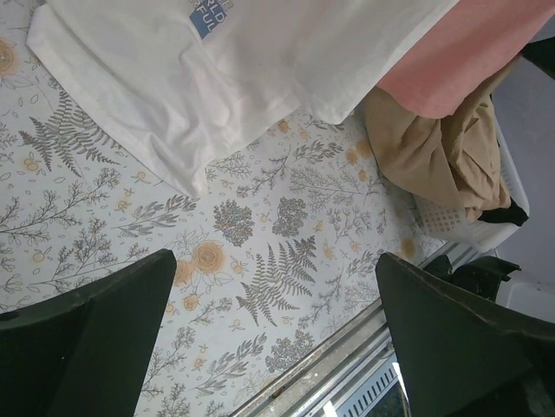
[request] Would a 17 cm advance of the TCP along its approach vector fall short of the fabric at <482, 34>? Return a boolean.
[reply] True
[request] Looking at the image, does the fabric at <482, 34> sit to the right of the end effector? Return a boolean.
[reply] True
